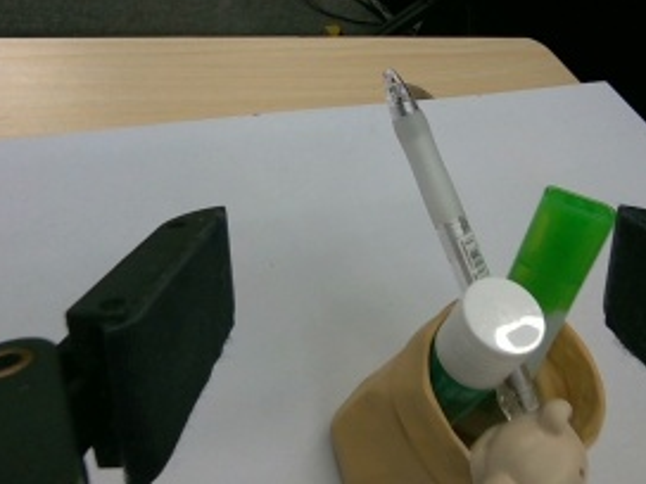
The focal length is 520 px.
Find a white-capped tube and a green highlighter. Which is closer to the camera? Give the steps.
White-capped tube: at (492, 330), depth ≈ 14.7 cm
Green highlighter: at (559, 245), depth ≈ 16.8 cm
Depths: 14.7 < 16.8
Closer to the camera: white-capped tube
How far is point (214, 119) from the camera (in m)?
0.302
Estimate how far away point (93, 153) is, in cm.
25.8
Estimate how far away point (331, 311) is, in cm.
25.4
